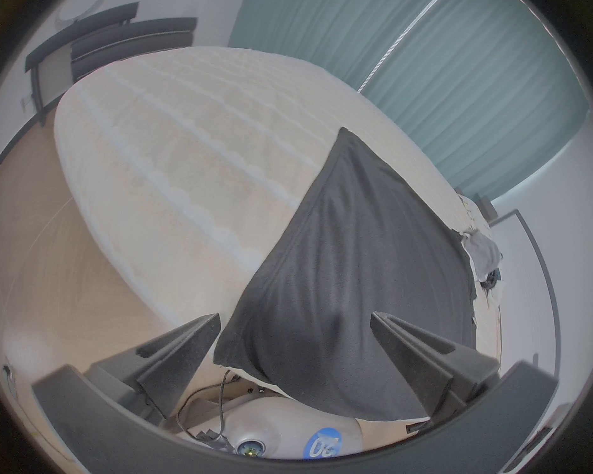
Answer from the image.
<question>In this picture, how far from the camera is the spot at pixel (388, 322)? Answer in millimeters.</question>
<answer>Roughly 73 mm from the viewpoint.</answer>
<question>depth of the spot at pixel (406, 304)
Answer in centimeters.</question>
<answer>The spot at pixel (406, 304) sits about 17.7 cm away.</answer>
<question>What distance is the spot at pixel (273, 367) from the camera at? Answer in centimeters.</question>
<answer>Roughly 10.0 cm from the viewpoint.</answer>
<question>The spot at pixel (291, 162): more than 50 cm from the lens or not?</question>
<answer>Nope</answer>
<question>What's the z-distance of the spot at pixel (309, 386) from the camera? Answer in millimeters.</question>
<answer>Maybe 101 mm.</answer>
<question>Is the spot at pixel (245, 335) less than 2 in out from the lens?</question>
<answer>Nope</answer>
